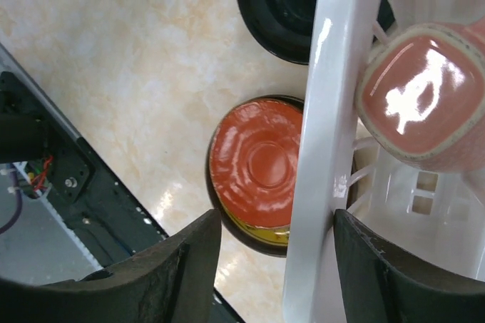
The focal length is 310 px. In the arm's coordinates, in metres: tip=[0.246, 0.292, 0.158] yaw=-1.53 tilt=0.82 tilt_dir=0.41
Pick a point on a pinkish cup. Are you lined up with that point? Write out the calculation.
Pinkish cup: at (439, 93)
Where the gripper would land if lowered vertically: (335, 178)
Gap right in the image ≈ 0.068 m
Gap up in the image ≈ 0.055 m
Image right, in the arm's axes = (cos(yaw), sin(yaw)) = (cos(-1.53), sin(-1.53)) = (0.041, -0.999)
Image up, in the arm's axes = (-sin(yaw), cos(yaw)) = (0.999, 0.041)
Move = gap right × image right + gap up × image up = 0.068 × (0.041, -0.999) + 0.055 × (0.999, 0.041) = (0.058, -0.066) m
Target = tip + move = (0.246, 0.292) + (0.058, -0.066) = (0.304, 0.226) m
Length of the move = √(0.058² + (-0.066)²) = 0.088 m
Lined up (within 0.02 m)? 0.088 ≥ 0.02, so no
